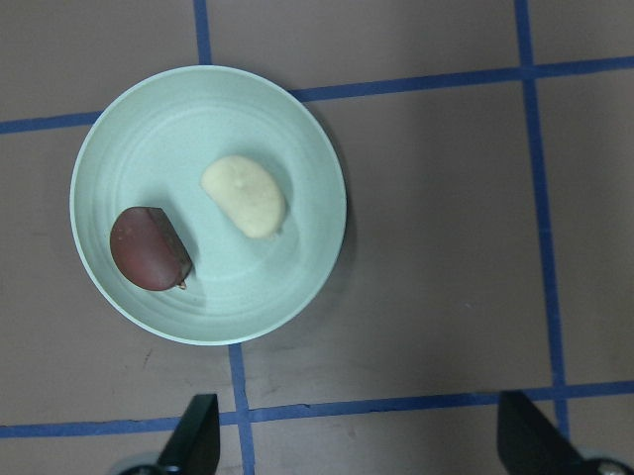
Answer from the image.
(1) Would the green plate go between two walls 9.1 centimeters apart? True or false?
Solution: false
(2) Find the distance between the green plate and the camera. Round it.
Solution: 34 centimeters
